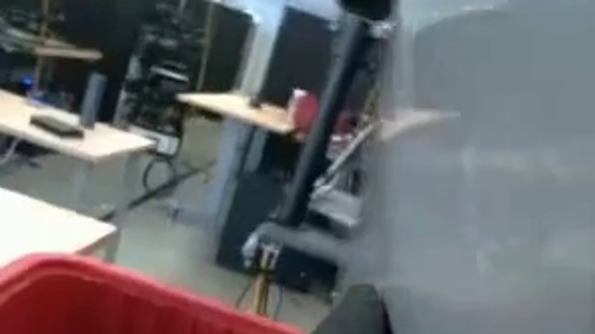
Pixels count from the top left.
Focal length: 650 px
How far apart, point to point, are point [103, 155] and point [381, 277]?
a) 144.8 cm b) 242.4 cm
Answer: b
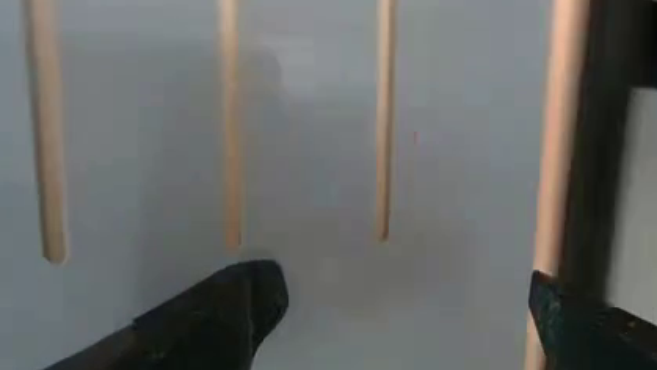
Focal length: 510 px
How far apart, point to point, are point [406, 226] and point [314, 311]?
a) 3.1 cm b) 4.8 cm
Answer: a
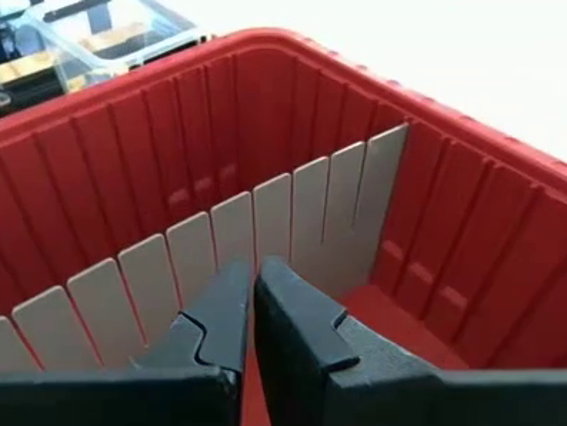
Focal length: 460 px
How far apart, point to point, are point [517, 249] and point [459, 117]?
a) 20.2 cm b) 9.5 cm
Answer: b
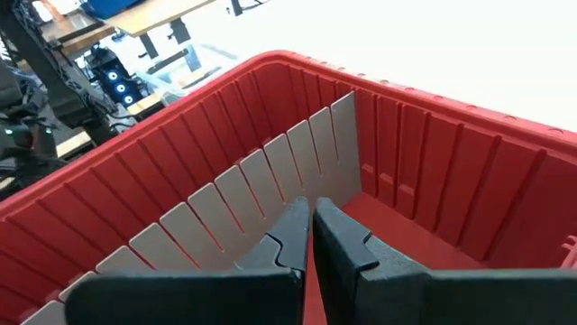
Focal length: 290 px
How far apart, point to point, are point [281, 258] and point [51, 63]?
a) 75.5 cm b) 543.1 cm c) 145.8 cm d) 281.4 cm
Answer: a
